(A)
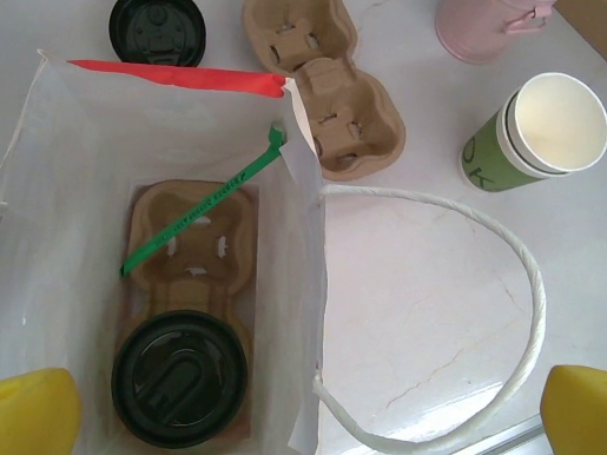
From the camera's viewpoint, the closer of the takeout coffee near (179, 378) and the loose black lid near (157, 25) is the takeout coffee.
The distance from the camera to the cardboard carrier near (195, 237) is 444 mm.
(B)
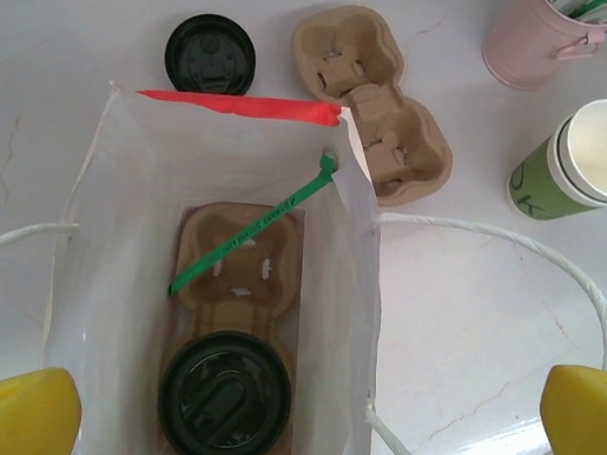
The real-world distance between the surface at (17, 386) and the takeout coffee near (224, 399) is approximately 234 mm.
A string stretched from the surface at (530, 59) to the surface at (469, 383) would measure 334 mm.
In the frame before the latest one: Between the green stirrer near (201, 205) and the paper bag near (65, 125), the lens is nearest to the paper bag.
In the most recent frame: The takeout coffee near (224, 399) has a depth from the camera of 301 mm.
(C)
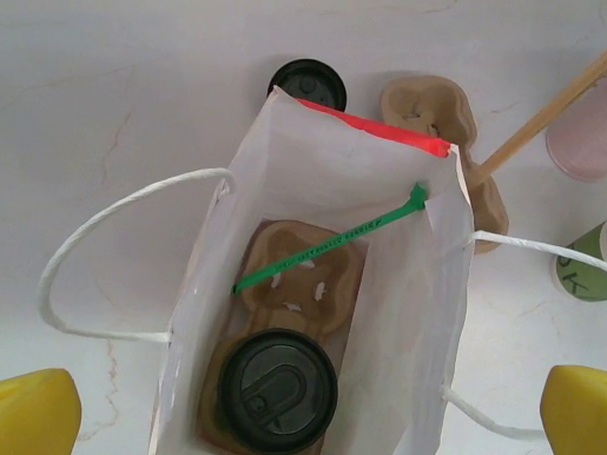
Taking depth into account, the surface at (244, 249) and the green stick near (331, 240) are 107 mm apart.
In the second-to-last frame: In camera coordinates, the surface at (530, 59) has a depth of 476 mm.
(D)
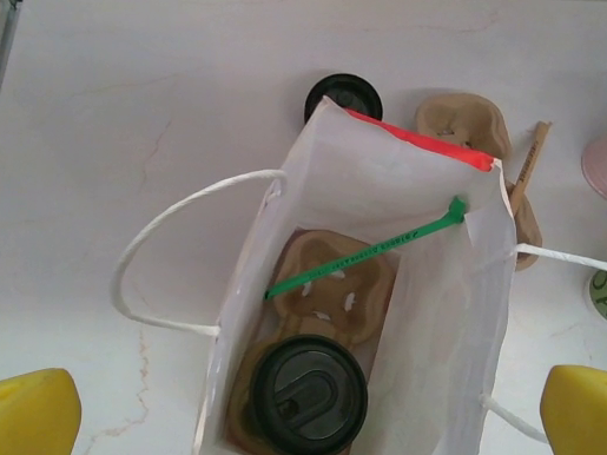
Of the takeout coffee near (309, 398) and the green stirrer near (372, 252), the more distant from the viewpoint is the green stirrer.
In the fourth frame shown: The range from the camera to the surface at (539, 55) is 636 mm.
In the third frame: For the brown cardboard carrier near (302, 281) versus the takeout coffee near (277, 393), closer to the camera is the takeout coffee.
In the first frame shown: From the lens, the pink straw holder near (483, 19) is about 462 mm away.
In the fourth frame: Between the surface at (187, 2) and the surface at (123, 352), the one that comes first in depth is the surface at (123, 352).
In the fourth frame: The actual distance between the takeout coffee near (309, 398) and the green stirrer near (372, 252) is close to 124 mm.
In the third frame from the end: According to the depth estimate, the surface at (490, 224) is 484 mm from the camera.
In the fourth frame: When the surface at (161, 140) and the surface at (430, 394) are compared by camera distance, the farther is the surface at (161, 140).
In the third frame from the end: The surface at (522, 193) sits 453 mm from the camera.
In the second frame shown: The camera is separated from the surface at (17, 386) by 83 mm.
